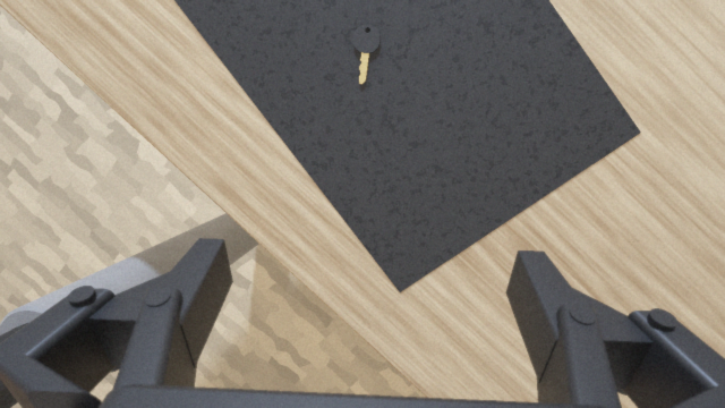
How far off is the key near x=366, y=47 from the hand's fingertips in inches?
10.0 inches
From the jaws, how far left or right is the spot at pixel x=18, y=6 in inches?
Left by 12.2 inches
What's the sideways correction so the jaws line up with the spot at pixel x=416, y=100 in inches?
Right by 1.3 inches
Determine if the spot at pixel x=341, y=8 is positioned left of the end effector. (Y/N)
Y
